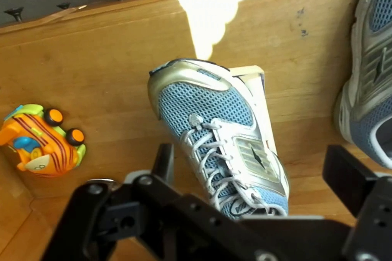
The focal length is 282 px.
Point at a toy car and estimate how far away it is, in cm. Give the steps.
Location: (47, 138)
Endpoints: (9, 113), (71, 169)
Apparent size = √((71 − 9)² + (169 − 113)²) = 84 px
True size ≈ 11.7 cm
Distance = focal length × true size ÷ apparent size = 282 × 11.7 ÷ 84 = 39.3 cm
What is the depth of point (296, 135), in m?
0.424
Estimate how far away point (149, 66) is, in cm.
38.4
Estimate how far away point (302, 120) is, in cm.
41.0
